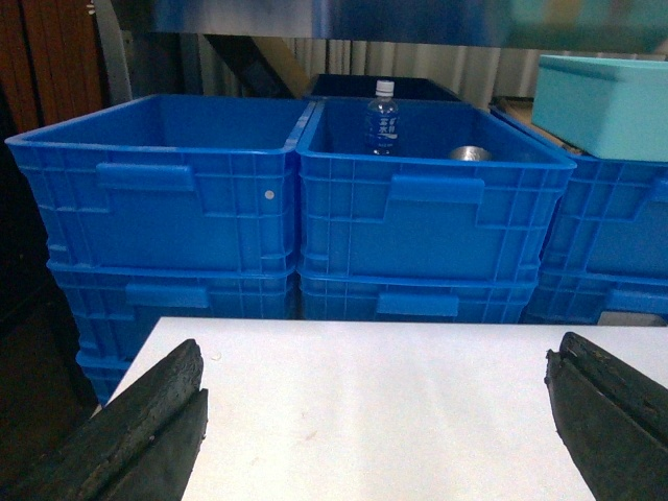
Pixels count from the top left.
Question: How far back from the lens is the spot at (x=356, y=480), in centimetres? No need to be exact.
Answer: 35

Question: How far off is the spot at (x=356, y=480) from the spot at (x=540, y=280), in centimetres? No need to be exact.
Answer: 38

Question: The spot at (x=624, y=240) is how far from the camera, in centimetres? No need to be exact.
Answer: 55

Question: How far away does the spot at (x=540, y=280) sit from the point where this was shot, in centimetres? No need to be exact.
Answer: 58

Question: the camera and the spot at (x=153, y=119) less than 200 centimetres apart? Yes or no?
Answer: yes

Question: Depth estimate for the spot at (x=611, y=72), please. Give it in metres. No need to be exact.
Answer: 0.46

